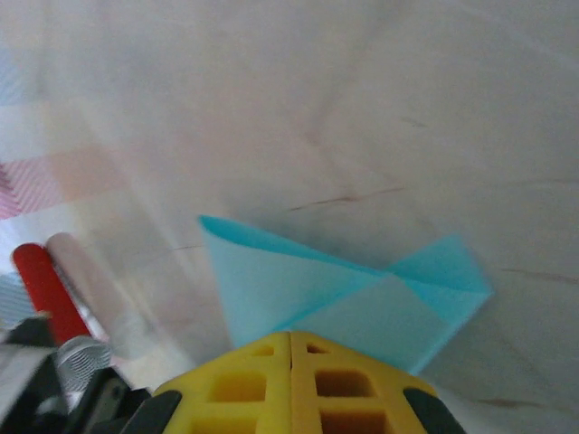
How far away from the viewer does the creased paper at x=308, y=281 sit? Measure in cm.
9.6
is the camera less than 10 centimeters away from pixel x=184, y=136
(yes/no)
no
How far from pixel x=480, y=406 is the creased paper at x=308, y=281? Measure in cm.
4.8
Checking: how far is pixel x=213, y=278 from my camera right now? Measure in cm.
14.9
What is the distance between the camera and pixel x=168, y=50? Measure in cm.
11.9
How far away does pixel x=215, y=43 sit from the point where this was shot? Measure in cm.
10.1
